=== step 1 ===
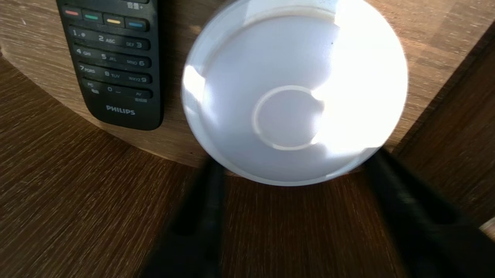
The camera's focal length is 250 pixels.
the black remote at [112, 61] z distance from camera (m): 0.126
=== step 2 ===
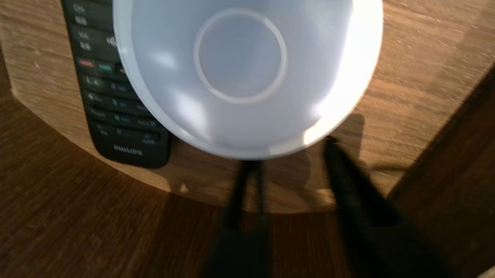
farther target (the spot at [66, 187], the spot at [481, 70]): spot at [66, 187]
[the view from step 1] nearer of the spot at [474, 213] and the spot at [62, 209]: spot at [474, 213]
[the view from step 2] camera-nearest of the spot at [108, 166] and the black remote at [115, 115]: black remote at [115, 115]
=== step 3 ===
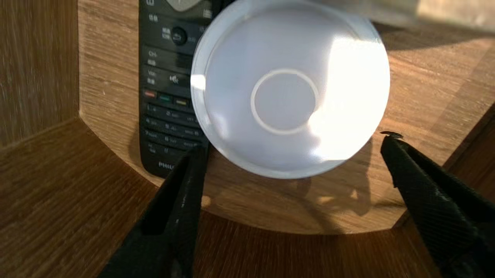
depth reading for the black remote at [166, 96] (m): 0.148
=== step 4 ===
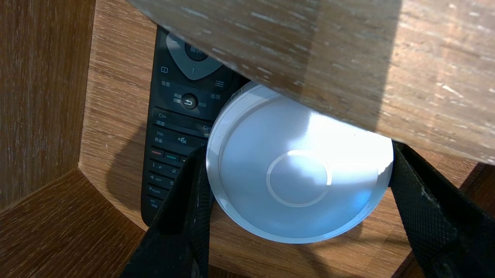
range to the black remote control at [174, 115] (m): 0.143
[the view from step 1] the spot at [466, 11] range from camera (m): 0.116
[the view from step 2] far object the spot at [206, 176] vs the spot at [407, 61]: spot at [206, 176]
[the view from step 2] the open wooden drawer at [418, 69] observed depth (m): 0.127
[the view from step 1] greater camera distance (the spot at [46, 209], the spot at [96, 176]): spot at [96, 176]
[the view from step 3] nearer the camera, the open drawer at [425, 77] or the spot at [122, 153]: open drawer at [425, 77]
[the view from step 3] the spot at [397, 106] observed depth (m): 0.152
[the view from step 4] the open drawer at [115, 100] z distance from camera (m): 0.163
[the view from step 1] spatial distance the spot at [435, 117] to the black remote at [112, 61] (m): 0.180
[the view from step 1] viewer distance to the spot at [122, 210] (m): 0.144
